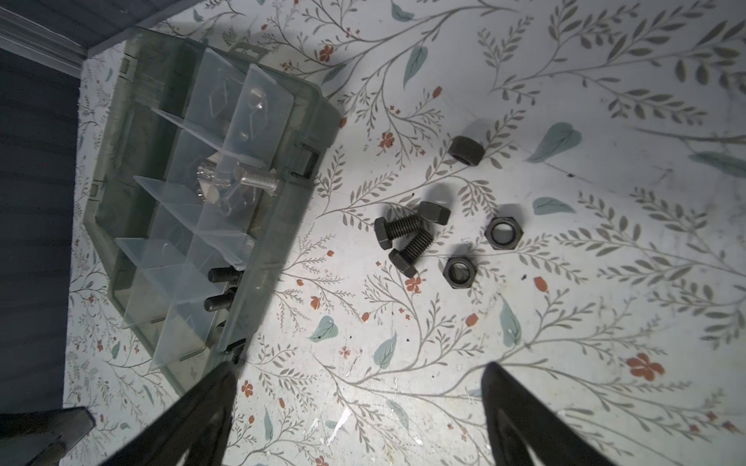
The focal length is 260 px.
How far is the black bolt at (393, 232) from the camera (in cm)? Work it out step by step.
True size ~ 3.2 cm
Edge pixels: (375, 234), (417, 230)
Size in the image = sqrt((417 - 375)**2 + (234 - 230)**2) = 42 px
Depth = focal length * true size / size in the image = 260 * 3.2 / 42 = 19.8 cm
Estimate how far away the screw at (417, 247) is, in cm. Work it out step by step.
True size ~ 3.5 cm
Edge pixels: (397, 268), (431, 234)
Size in the image = sqrt((431 - 397)**2 + (268 - 234)**2) = 48 px
Depth = focal length * true size / size in the image = 260 * 3.5 / 48 = 19.0 cm
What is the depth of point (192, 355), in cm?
29.5
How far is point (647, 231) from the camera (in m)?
0.152
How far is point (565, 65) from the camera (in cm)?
17.0
